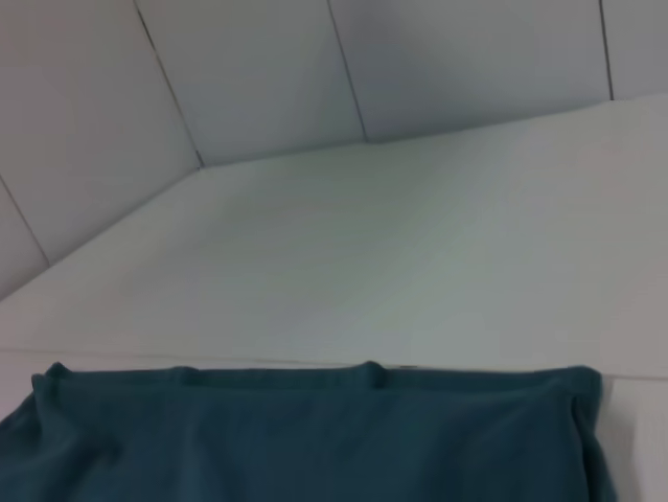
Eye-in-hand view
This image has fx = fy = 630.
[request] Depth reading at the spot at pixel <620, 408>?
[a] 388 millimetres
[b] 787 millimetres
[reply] a
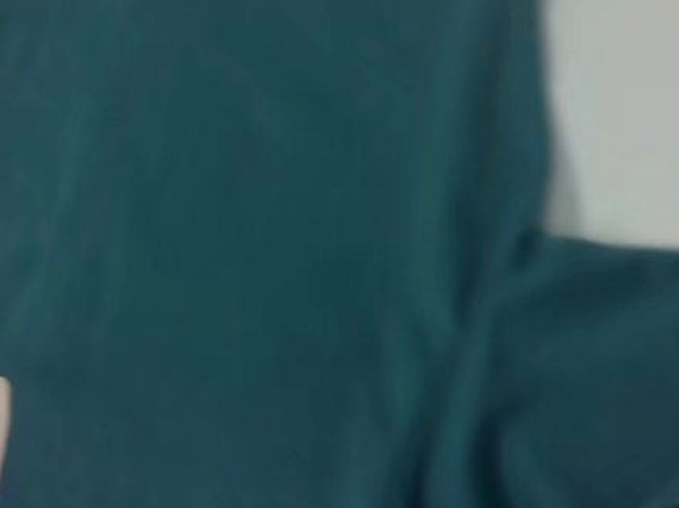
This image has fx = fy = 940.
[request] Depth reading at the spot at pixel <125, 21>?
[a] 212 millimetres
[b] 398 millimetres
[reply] b
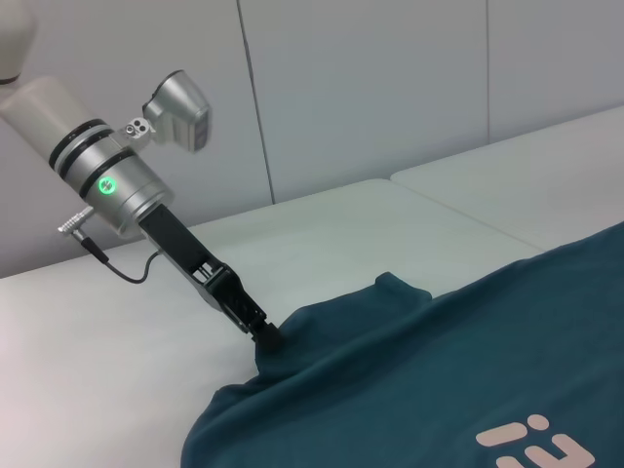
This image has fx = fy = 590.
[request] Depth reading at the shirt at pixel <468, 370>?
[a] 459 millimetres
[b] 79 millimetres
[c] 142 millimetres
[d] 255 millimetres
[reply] a
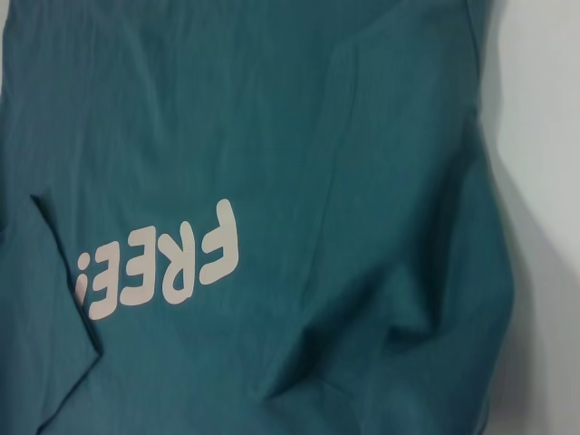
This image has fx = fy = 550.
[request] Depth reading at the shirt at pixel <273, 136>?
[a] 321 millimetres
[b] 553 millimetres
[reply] a
